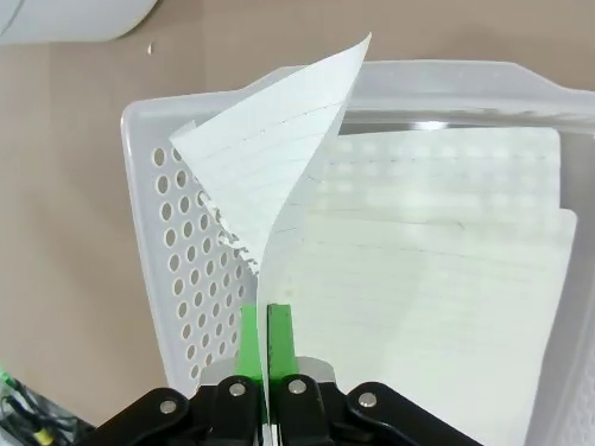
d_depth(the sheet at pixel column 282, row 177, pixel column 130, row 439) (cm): 4.0
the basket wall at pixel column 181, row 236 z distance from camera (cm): 19.3
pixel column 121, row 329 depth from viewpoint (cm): 31.7
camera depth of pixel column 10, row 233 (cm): 35.2
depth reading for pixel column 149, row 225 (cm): 17.4
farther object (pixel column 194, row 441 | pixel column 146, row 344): pixel column 146, row 344
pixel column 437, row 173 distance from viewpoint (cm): 18.6
